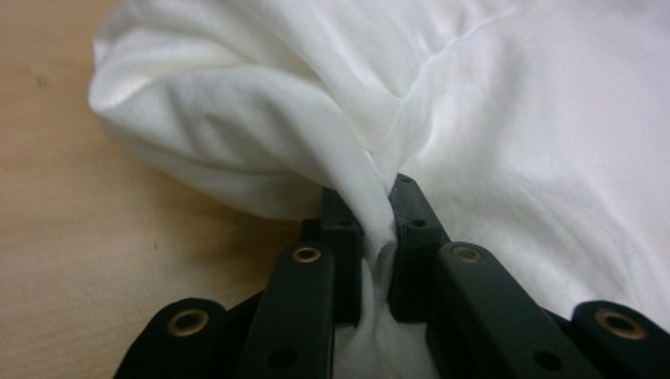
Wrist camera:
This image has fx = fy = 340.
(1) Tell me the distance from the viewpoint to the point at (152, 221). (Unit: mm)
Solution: Approx. 124 millimetres
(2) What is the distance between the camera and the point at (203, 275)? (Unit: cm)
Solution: Approx. 11.9 centimetres
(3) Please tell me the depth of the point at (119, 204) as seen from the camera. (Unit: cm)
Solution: Approx. 12.5 centimetres
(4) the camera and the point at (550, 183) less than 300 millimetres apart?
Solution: Yes
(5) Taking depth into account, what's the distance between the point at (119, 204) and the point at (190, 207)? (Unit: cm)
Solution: Approx. 2.9 centimetres
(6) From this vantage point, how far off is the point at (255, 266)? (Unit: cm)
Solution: Approx. 10.8 centimetres
